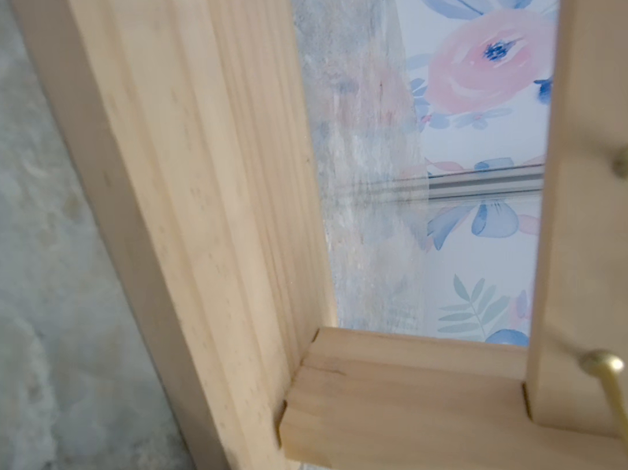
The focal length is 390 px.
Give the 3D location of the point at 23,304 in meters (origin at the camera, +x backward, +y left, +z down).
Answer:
(-0.053, 0.046, 0.010)

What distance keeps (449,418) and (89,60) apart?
0.364 feet

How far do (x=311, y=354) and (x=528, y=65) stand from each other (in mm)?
469

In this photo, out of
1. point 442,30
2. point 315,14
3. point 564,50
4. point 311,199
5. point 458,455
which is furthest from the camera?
point 442,30

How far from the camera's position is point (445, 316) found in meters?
0.641

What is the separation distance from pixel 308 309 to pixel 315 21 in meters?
0.127

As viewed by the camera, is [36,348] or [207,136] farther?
[207,136]

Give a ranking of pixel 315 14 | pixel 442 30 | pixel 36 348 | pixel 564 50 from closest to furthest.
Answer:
pixel 36 348 → pixel 564 50 → pixel 315 14 → pixel 442 30

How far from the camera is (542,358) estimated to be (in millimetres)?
97

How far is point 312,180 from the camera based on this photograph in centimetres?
14.9

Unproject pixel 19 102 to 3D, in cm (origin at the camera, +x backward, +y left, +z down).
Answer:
(-5.5, 4.6, -2.0)

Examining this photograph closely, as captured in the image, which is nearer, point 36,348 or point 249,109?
point 36,348

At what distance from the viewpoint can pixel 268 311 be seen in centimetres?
10.9

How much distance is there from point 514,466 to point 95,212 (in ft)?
0.347

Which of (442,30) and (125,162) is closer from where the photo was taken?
(125,162)

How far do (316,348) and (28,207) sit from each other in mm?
100

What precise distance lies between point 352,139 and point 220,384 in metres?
0.184

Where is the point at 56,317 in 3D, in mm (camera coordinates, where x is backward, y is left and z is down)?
(-58, 44, 13)

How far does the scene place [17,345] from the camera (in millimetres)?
51

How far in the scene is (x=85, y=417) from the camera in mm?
62

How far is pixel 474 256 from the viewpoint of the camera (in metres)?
0.657

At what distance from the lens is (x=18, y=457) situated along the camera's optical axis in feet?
0.164

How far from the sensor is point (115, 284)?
0.230 feet
